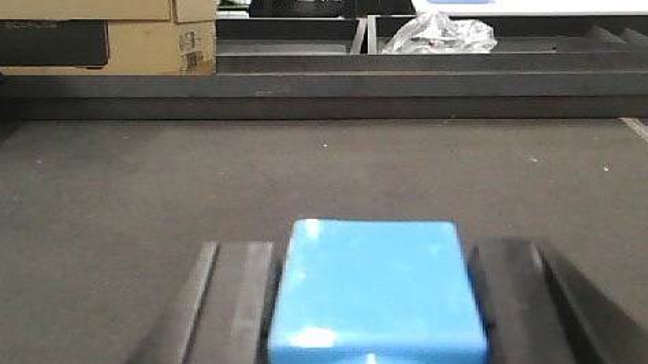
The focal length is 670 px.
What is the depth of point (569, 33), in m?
2.020
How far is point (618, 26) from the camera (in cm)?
199.4
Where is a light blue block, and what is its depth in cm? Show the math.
Position in the image: (375, 308)
Edges: (268, 338), (486, 338)
Size in pixels = 486 - 268 = 218 px
Physical size: about 2.7 cm
Distance = focal length * physical size / size in pixels = 670 * 2.7 / 218 = 8.3 cm
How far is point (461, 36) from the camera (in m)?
1.775
